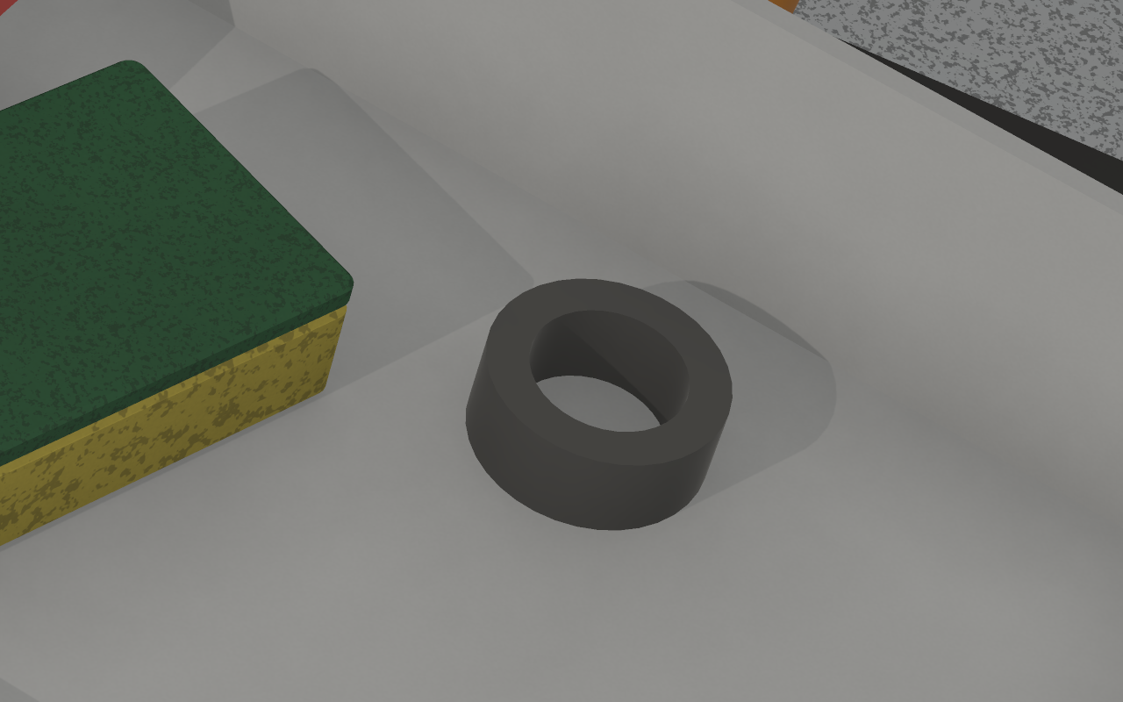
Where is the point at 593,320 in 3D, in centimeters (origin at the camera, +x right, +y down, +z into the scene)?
(0.6, -0.6, 88.5)

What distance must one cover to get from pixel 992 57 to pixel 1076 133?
5.8cm

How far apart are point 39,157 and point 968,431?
0.20 m

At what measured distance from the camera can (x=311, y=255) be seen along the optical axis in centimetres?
85.7

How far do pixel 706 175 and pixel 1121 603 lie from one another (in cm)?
11.8

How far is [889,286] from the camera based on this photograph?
2.937 ft

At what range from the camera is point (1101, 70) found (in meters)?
2.13

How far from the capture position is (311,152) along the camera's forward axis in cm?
92.3

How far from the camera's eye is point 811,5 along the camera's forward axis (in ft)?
6.94

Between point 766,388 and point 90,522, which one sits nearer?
point 90,522

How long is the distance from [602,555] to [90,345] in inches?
4.29

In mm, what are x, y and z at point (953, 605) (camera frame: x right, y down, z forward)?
(76, 49, 876)

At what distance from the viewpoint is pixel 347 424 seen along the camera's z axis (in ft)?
2.86

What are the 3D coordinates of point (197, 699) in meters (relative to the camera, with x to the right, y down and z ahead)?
(-0.066, 0.063, 0.817)

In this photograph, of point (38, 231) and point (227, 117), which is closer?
point (38, 231)

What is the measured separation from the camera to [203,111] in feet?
3.03

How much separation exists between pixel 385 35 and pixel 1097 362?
0.16 meters

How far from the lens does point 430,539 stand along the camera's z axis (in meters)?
0.86

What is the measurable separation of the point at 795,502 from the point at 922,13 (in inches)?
49.76

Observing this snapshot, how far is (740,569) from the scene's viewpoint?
0.87 m

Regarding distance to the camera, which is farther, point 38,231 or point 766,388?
point 766,388
